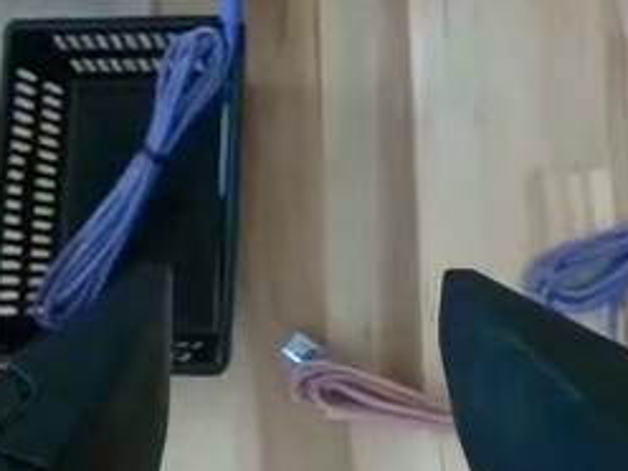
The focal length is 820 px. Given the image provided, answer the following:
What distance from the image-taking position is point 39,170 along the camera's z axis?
1.278 ft

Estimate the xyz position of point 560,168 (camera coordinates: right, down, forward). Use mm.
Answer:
(115, -32, 396)

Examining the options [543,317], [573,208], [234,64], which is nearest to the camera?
[543,317]

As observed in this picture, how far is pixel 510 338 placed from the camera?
3.45 inches

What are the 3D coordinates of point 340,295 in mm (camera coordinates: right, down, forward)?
(12, 28, 397)

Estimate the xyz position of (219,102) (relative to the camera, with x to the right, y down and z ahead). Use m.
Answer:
(-0.048, -0.067, 0.404)

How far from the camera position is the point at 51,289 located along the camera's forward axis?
0.377 metres

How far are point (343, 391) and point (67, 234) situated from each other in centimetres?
15.7

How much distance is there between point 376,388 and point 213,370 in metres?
0.078

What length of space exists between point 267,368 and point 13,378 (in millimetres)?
327

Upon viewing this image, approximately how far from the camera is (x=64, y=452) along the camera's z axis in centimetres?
6.2

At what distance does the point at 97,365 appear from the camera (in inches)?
2.99

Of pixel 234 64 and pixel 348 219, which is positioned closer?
pixel 234 64

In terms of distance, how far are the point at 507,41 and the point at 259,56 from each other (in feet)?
0.400

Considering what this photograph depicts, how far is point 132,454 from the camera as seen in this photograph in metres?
0.082

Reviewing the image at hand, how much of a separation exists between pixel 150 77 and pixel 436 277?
0.566 feet

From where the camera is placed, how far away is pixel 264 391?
0.395 m

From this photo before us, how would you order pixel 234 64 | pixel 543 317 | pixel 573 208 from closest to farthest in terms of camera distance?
pixel 543 317, pixel 234 64, pixel 573 208

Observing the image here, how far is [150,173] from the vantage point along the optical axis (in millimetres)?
367

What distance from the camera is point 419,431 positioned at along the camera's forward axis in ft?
1.269

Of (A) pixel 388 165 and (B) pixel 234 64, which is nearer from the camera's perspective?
(B) pixel 234 64

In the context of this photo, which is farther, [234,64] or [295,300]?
[295,300]

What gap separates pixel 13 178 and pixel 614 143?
28.2cm
